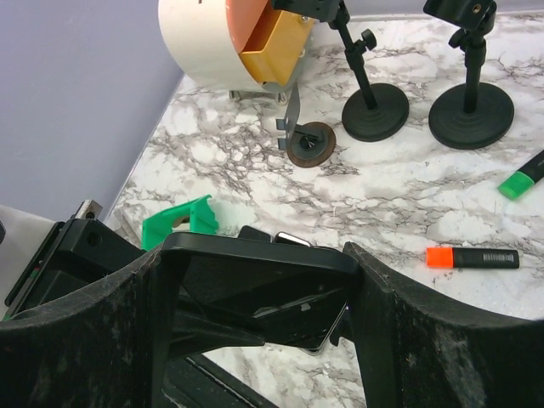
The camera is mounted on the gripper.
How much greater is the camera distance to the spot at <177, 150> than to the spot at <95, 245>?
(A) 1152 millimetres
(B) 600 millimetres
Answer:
(B)
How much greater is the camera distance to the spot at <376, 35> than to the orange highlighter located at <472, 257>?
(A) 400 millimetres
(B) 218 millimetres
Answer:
(B)
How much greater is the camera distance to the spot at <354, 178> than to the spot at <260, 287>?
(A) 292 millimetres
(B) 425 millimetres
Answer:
(B)
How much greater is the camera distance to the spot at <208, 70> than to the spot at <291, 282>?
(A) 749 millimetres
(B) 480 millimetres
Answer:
(B)
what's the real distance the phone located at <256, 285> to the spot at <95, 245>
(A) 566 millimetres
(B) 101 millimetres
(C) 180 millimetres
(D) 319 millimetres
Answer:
(B)
